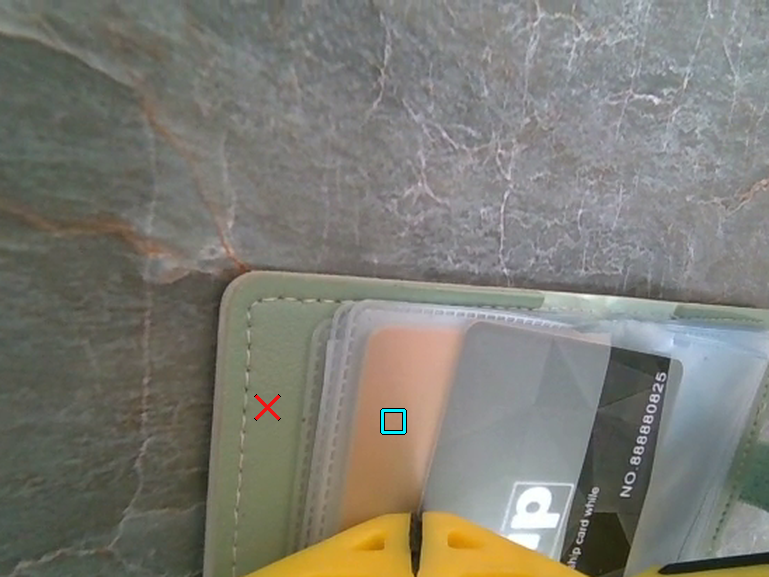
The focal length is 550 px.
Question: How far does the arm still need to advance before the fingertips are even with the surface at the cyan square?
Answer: Measured along the approach axis, the fingertips are short of the surface at the cyan square by 7 mm.

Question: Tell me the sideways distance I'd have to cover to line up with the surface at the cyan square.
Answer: Lining my fingers up with the surface at the cyan square takes a sideways move of 4 mm to the left.

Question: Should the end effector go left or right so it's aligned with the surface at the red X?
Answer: Compared with the jaws, the surface at the red X is off to the left.

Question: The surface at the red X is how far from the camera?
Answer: The surface at the red X appears at a camera distance of 80 mm.

